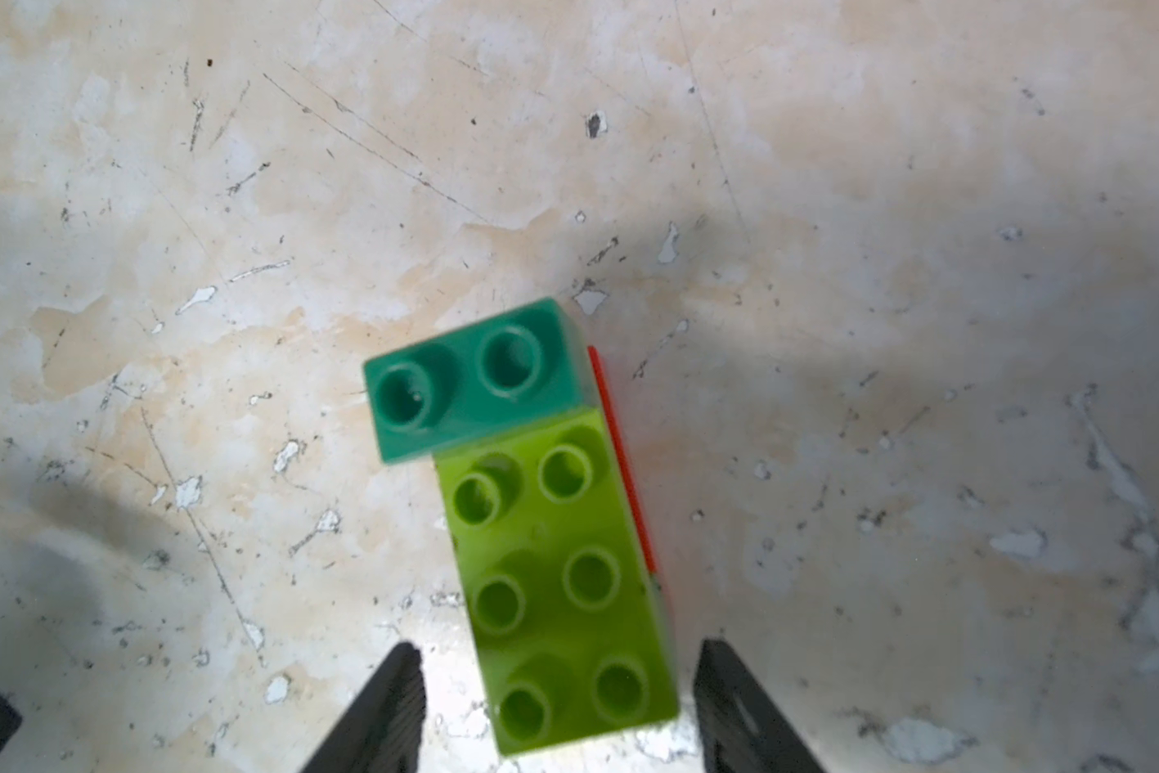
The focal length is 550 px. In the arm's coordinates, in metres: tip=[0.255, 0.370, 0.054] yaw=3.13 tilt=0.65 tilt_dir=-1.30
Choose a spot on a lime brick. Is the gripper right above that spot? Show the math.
Lime brick: at (562, 586)
Where the gripper would land: (546, 672)
Offset right in the image ≈ 0.005 m
Offset up in the image ≈ 0.016 m
Image right, in the arm's axes = (cos(yaw), sin(yaw)) = (cos(3.13), sin(3.13)) = (-1.000, 0.012)
Image up, in the arm's axes = (-sin(yaw), cos(yaw)) = (-0.012, -1.000)
Move = offset right * image right + offset up * image up = 0.005 * (-1.000, 0.012) + 0.016 * (-0.012, -1.000) = (-0.005, -0.016) m
New position = tip + move = (0.255, 0.370) + (-0.005, -0.016) = (0.250, 0.354) m
Length of the move = sqrt((-0.005)^2 + (-0.016)^2) = 0.017 m
Lined up (within 0.02 m)? 0.017 < 0.02, so yes
